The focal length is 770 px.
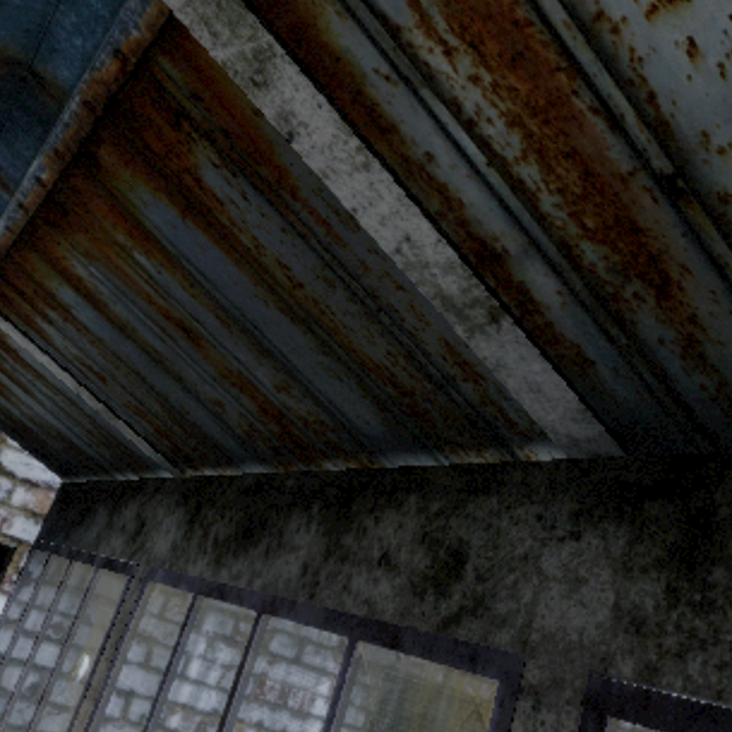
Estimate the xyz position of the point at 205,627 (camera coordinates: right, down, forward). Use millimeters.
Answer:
(-1662, 2684, 7888)

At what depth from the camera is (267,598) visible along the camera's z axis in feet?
10.6

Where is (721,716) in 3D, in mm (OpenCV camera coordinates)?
(724, 715, 1591)

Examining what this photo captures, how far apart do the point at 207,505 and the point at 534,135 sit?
321 cm

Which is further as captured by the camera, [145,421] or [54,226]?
[145,421]

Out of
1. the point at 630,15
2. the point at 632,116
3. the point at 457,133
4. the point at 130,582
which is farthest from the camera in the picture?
the point at 130,582

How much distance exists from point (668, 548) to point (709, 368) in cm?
46

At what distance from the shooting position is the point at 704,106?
49.5 inches

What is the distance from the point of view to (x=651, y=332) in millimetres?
1704

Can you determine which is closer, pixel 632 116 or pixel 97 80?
pixel 632 116

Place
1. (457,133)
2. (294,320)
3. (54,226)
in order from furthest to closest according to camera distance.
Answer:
(54,226) > (294,320) > (457,133)

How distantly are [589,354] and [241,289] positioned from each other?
1.20 metres

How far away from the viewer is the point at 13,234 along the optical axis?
326 centimetres

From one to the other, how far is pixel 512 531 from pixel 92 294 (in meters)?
2.07

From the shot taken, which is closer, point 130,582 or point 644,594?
point 644,594

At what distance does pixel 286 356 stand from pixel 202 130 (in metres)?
0.95

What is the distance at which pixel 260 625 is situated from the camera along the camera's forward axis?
3.20 meters

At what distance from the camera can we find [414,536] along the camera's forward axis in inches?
104

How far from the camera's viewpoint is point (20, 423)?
6300 mm

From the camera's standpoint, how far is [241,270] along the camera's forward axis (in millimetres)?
2454

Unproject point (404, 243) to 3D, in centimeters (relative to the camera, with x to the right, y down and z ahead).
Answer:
(9, -30, 189)

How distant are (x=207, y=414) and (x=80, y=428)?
2039mm

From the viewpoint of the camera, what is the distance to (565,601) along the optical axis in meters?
2.02
